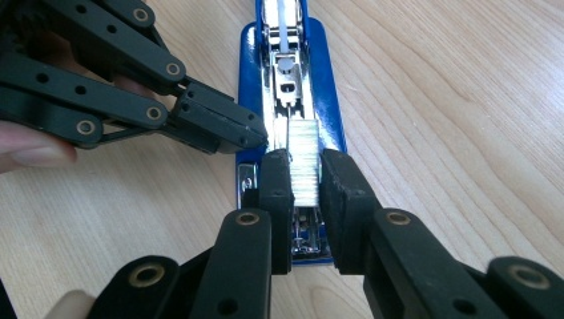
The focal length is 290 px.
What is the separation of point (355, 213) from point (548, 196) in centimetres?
13.8

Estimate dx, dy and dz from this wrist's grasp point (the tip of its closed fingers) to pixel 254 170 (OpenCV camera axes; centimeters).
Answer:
(-2.1, -0.1, 1.9)

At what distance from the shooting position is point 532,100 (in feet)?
0.525

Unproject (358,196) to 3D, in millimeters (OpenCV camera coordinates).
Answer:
(20, 9, 74)

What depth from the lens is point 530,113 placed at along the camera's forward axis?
158 millimetres

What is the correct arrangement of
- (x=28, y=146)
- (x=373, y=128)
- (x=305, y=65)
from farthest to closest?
1. (x=373, y=128)
2. (x=305, y=65)
3. (x=28, y=146)

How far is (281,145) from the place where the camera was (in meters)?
0.120

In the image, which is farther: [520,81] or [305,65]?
[520,81]

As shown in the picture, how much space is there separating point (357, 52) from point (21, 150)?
6.37 inches

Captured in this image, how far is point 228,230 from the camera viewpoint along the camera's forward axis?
0.216 feet

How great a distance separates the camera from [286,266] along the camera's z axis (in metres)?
0.076

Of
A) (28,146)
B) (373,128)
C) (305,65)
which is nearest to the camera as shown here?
(28,146)

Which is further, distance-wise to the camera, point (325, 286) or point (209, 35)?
point (209, 35)

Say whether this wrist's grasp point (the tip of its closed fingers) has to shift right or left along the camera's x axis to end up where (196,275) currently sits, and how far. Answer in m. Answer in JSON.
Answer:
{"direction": "left", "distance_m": 0.028}

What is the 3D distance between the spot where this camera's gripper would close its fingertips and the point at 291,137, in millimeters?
18

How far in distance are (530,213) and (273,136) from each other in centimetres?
13.6

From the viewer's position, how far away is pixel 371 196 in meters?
0.074

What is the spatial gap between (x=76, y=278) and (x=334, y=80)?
0.172 metres

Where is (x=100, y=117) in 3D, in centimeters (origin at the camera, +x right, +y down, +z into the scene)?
(-6.3, -1.4, 10.0)

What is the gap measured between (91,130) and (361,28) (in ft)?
0.506

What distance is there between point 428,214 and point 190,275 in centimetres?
12.7

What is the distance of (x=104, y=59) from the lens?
11.2 centimetres

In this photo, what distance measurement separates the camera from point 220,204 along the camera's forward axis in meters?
0.152

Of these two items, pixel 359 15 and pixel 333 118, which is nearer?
pixel 333 118

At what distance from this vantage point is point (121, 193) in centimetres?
15.5

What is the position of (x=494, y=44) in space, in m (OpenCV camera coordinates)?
(0.126, -0.068, 0.170)

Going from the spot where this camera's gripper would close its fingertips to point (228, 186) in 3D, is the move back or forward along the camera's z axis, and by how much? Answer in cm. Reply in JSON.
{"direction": "forward", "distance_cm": 4.1}
